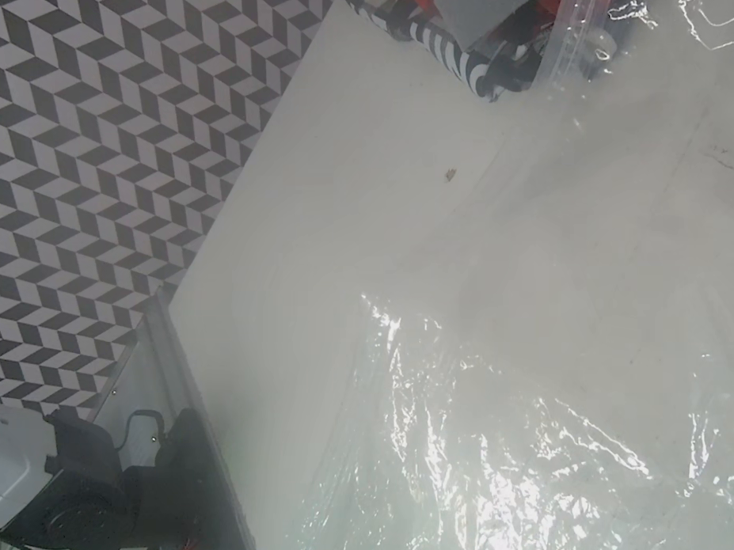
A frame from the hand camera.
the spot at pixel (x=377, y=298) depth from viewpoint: 40.2 centimeters.
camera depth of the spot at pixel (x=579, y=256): 29.6 centimeters.
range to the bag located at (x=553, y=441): 27.8 centimeters.
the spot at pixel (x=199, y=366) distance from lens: 56.8 centimeters.
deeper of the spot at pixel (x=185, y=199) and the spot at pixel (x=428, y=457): The spot at pixel (x=185, y=199).
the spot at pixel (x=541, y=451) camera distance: 28.1 centimeters.
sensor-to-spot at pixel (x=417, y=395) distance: 34.8 centimeters.
